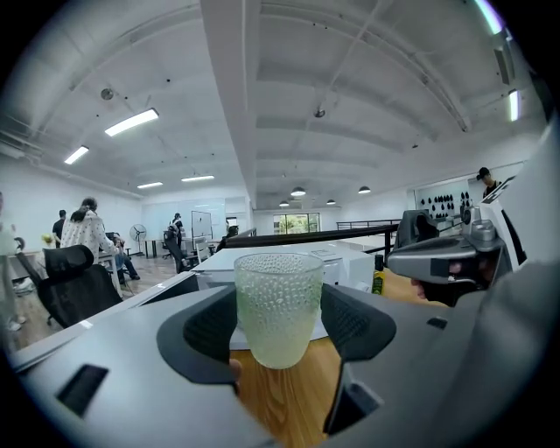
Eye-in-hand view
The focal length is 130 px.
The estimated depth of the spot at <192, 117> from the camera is 2310 mm.
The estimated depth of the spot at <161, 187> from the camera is 4368 mm.
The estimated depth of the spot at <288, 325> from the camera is 78 mm.
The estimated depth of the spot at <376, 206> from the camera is 5862 mm.
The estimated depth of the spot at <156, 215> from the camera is 4266 mm.
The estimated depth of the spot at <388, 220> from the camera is 5279 mm.
